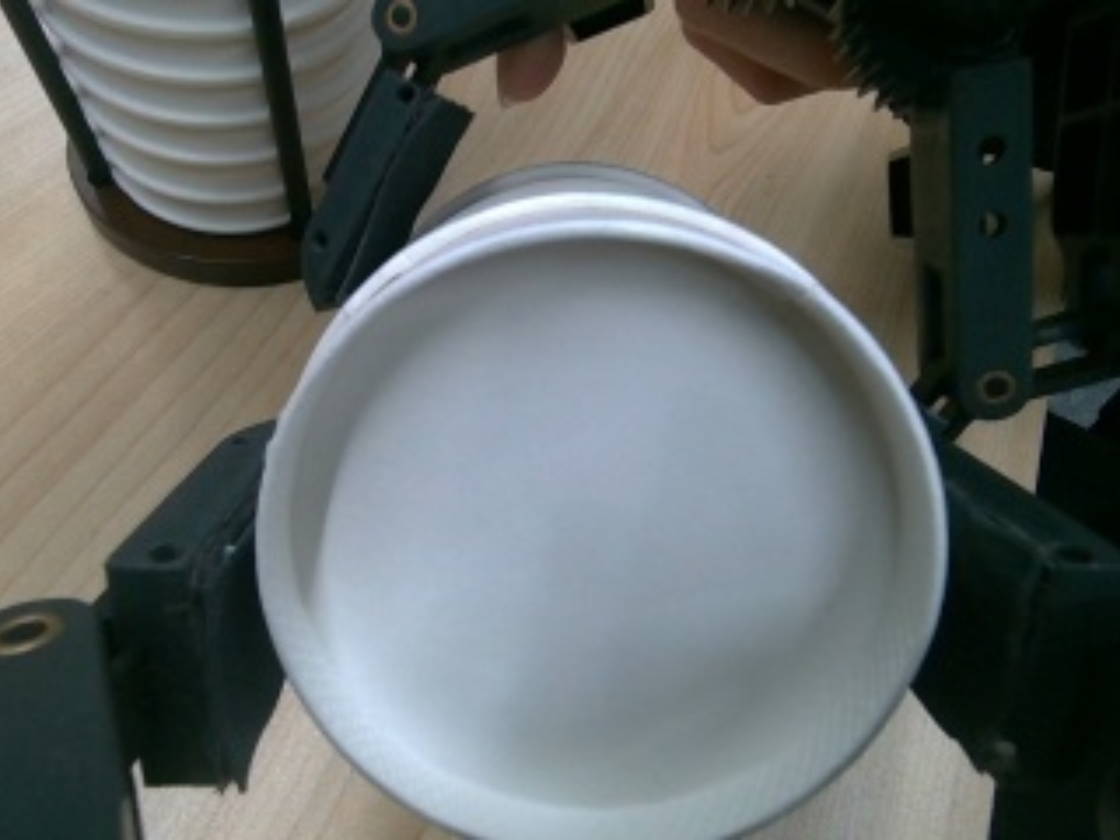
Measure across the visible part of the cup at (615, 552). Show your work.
True size: about 6.2 cm
Edges: (357, 294), (834, 771)
Size in the image = sqrt((834 - 357)^2 + (771 - 294)^2) = 675 px
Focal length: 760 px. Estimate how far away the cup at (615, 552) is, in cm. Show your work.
Depth = focal length * true size / size in the image = 760 * 6.2 / 675 = 7.0 cm
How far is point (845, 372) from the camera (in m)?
0.067
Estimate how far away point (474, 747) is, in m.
0.076
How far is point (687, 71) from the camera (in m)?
0.311
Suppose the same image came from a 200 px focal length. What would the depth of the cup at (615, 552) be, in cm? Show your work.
Depth = focal length * true size / size in the image = 200 * 6.2 / 675 = 1.8 cm
